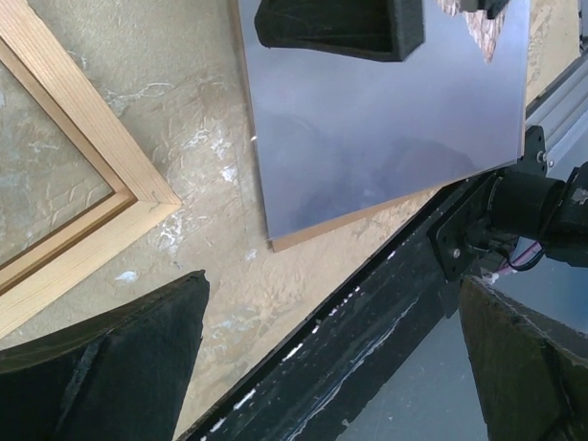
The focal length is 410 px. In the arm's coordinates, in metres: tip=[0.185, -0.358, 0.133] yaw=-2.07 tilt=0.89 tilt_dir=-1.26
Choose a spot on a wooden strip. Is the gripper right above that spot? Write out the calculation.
Wooden strip: pixel (124, 154)
Spot straight below the gripper: (206, 218)
Gap right in the picture: about -0.043 m
Gap up in the picture: about 0.041 m
Picture right, in the arm's axes = (cos(yaw), sin(yaw)) = (cos(-2.07), sin(-2.07)) = (-0.479, -0.878)
Picture up, in the arm's axes = (-sin(yaw), cos(yaw)) = (0.878, -0.479)
Move = gap right * picture right + gap up * picture up = -0.043 * (-0.479, -0.878) + 0.041 * (0.878, -0.479) = (0.057, 0.018) m
New position = tip + move = (0.185, -0.358) + (0.057, 0.018) = (0.242, -0.340) m
Distance to move = sqrt(0.057^2 + 0.018^2) = 0.060 m
Lined up (within 0.02 m)? 0.060 >= 0.02, so no
